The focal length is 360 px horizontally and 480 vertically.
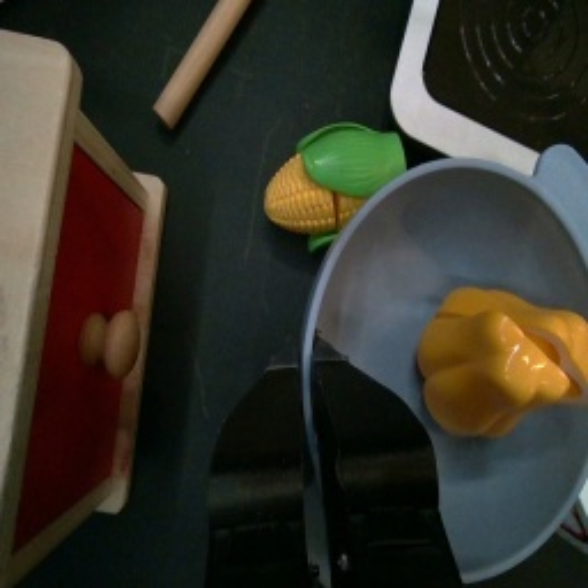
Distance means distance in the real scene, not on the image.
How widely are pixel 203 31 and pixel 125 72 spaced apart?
0.055 meters

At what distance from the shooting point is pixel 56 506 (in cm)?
14.4

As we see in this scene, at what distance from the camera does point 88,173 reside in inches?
5.75

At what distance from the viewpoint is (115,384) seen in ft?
0.631

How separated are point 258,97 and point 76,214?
0.128 meters

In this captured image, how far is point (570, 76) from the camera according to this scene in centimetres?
19.7

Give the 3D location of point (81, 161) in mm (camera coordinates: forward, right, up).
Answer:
(140, -84, 40)

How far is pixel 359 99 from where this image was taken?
22.9cm

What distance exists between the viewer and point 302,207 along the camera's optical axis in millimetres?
190

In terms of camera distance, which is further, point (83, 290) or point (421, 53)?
point (421, 53)

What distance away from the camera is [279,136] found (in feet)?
0.740

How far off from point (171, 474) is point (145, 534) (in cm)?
2.9

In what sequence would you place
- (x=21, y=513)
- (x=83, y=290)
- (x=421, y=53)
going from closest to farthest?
(x=21, y=513) < (x=83, y=290) < (x=421, y=53)

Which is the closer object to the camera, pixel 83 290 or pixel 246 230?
pixel 83 290

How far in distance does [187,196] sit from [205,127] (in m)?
0.035

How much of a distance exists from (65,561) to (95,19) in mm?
249

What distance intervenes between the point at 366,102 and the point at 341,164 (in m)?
0.068

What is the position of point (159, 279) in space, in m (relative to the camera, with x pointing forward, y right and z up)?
(0.218, -0.082, 0.008)

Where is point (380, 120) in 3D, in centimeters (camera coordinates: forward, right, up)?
(22.8, 5.4, 8.4)

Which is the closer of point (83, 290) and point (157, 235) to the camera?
point (83, 290)

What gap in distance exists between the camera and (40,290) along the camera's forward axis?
11.2 cm

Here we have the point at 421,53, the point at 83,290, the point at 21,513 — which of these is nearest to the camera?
the point at 21,513

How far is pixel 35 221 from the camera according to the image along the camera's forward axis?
0.111 metres
